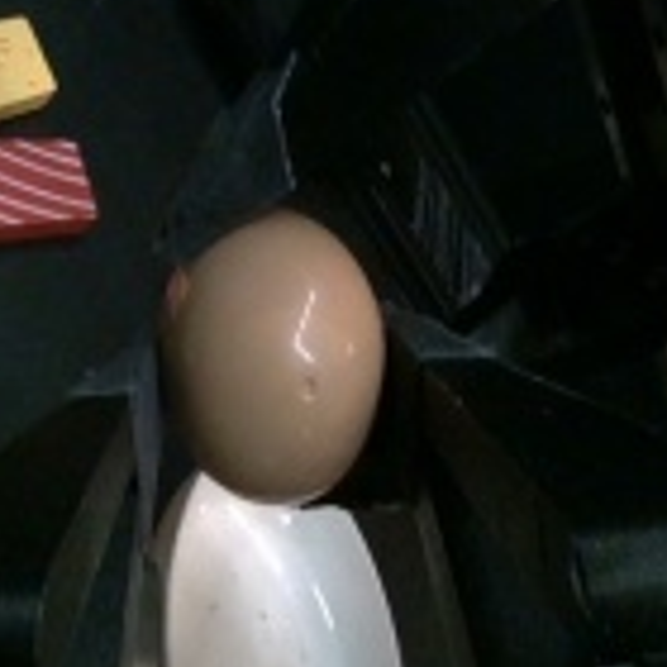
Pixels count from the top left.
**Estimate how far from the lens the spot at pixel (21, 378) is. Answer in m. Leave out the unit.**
0.235

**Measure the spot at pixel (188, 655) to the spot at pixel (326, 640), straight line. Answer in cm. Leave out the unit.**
6.6

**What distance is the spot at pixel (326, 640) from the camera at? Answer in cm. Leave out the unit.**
30.2

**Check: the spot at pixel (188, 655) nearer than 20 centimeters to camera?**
no

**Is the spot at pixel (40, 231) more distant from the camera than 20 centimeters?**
yes

